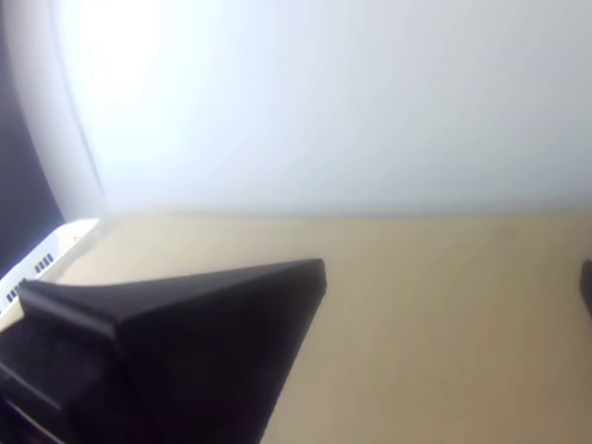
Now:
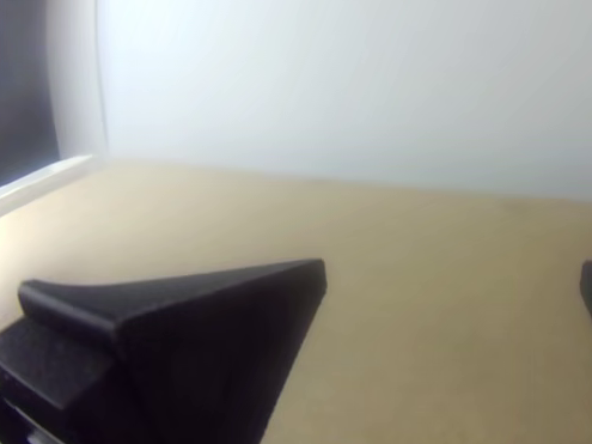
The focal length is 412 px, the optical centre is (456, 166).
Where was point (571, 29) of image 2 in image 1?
[538, 43]
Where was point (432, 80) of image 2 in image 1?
[408, 108]
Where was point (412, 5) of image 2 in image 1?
[376, 36]
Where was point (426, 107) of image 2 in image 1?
[406, 133]
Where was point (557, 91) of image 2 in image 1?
[532, 104]
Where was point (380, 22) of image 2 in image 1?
[348, 56]
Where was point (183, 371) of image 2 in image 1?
on the gripper
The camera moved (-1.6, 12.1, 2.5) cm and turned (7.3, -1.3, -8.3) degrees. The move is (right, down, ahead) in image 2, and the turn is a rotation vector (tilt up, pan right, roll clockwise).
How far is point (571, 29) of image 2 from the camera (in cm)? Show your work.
In image 1: (538, 43)
Lens distortion: too large to triangulate
Depth ≈ 59.0 cm
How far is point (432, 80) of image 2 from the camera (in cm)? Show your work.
In image 1: (408, 108)
Lens distortion: small
Corrected for the turn = (408, 108) rotated by (-7.3, 1.3, 8.3) degrees = (423, 155)
Shift in y = 155 − 80 = 75 px
Pixels from centre = 155 − 166 = -11 px
Depth = (focal length × move down − pixels from centre × move ahead) ÷ shift = (412 × 12.1 − (-11) × 2.5) ÷ 75 = (4985.2 − (-27.5)) ÷ 75 = 5012.7 ÷ 75 = 66.8 cm
